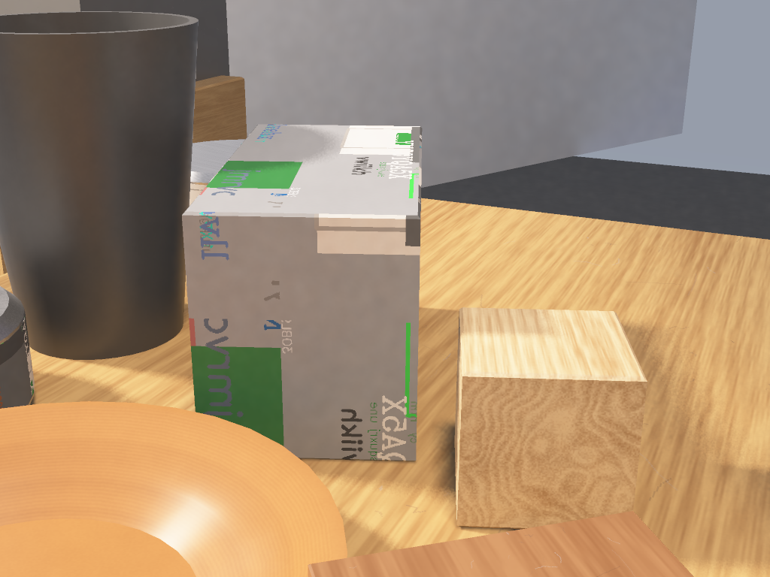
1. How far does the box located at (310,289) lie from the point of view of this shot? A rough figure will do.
around 26 cm
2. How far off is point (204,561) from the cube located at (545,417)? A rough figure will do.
around 9 cm
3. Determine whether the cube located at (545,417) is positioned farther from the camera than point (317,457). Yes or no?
no
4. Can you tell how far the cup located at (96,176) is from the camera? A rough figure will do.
around 32 cm
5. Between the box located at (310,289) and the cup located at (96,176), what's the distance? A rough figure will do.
around 10 cm
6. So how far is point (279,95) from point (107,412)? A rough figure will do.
around 350 cm
